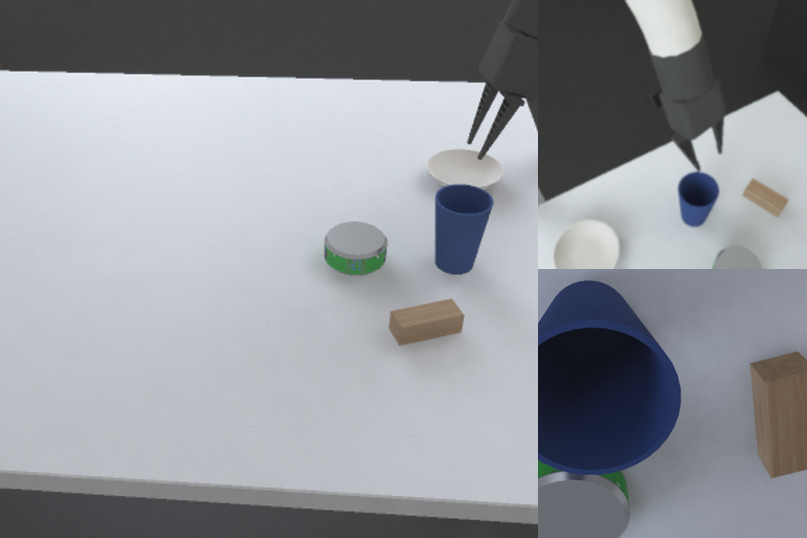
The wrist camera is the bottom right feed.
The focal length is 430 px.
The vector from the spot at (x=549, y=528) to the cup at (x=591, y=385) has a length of 11.9 centimetres.
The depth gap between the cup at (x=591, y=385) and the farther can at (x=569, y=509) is 4.3 centimetres.
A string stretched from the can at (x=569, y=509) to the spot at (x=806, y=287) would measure 21.5 centimetres.
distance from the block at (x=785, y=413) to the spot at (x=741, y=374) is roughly 4.0 centimetres
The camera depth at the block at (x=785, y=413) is 28.8 centimetres.
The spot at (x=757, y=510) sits 37.3 centimetres from the camera.
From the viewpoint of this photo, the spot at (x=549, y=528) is 29.6 centimetres away.
